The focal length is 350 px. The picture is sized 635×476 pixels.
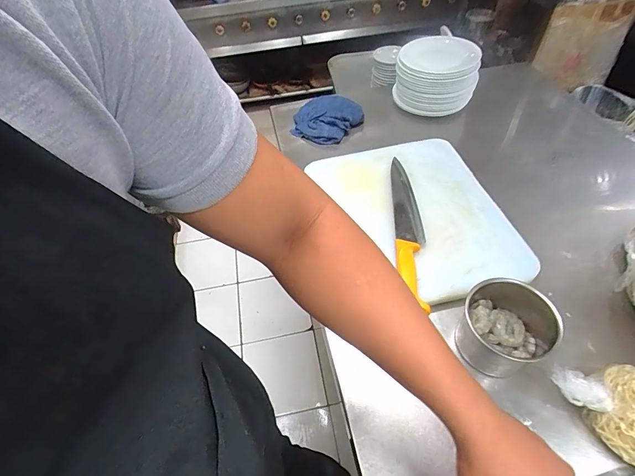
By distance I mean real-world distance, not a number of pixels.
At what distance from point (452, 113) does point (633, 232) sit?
46.2 cm

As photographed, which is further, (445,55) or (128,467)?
(445,55)

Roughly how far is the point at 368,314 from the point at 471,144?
70.6 cm

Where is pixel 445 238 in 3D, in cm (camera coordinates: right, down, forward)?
(23.1, 0.1, 63.5)

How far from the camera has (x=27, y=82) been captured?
0.441 ft

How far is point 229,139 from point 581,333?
59.7 centimetres

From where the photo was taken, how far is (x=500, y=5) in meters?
1.906

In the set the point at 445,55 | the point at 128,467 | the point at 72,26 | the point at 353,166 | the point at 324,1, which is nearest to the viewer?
the point at 72,26

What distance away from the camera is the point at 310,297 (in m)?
0.344

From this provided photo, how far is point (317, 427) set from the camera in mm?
1274

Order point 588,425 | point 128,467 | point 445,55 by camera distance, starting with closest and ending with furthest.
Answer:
point 128,467
point 588,425
point 445,55

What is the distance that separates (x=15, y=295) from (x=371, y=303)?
0.254 meters

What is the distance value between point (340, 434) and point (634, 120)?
1694mm

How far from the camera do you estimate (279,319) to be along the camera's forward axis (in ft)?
5.049

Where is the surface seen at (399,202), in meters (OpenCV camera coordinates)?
(0.159, -0.068, 0.685)

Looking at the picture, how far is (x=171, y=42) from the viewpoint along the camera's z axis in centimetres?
19.2

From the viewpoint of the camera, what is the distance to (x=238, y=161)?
0.801 feet

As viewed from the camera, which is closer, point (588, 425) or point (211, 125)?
point (211, 125)

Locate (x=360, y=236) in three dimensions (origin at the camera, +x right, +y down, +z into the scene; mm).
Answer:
(42, -2, 341)

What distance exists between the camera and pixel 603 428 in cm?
43.6

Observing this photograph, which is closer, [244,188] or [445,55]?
[244,188]

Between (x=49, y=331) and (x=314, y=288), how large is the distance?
0.220 metres

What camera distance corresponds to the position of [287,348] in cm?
150.6
